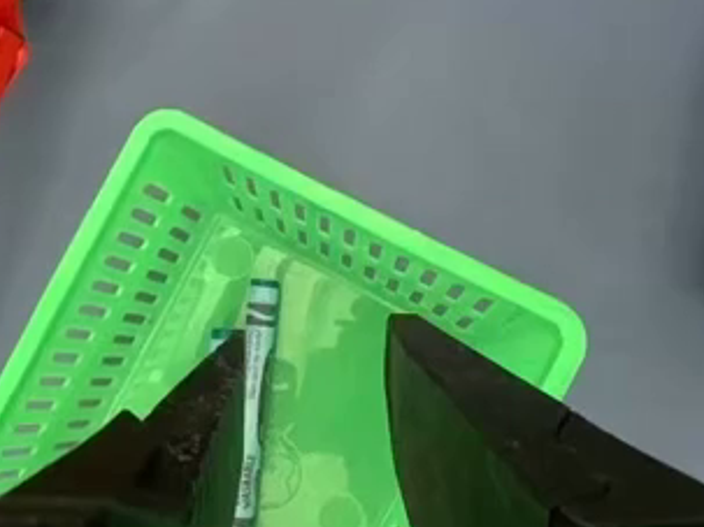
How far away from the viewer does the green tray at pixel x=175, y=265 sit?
0.226 meters

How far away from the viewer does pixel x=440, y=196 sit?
0.232 meters

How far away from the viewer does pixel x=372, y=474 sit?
0.224 meters

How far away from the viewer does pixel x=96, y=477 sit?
0.060 meters

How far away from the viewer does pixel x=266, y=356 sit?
0.224 meters

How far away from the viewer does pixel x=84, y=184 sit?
0.238 meters

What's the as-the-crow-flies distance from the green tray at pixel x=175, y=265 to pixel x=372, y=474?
0.085 meters

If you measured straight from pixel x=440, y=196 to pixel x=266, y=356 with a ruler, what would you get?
0.071 meters

